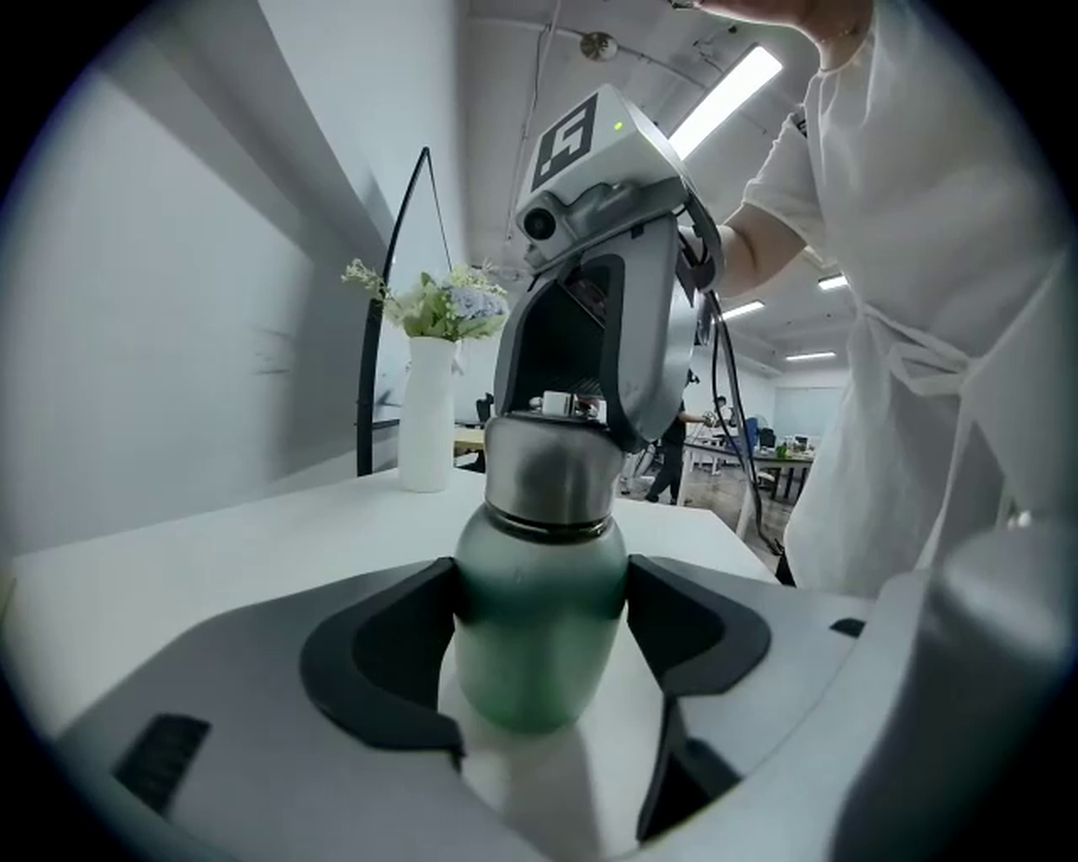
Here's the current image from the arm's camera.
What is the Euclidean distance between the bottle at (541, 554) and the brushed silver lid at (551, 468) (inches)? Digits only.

1.2

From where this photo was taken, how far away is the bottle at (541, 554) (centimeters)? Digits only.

8.6

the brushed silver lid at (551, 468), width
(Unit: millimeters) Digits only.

51

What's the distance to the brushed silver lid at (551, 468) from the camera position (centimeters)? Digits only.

8.9

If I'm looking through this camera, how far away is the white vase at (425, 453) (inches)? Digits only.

14.5

